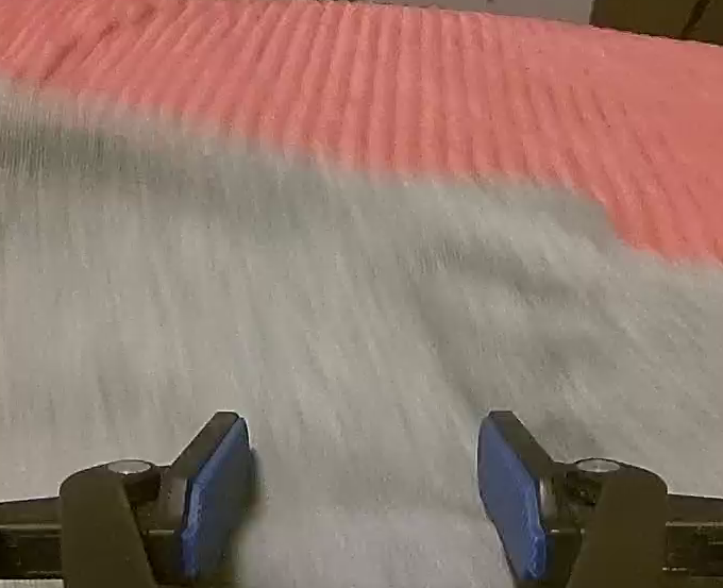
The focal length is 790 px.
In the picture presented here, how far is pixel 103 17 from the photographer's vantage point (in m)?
0.478

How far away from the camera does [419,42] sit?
46.8cm

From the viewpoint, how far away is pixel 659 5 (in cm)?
145.0

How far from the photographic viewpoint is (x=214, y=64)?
425 millimetres

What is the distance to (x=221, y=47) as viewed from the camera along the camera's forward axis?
44.5 cm

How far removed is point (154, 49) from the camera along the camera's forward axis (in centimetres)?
43.9
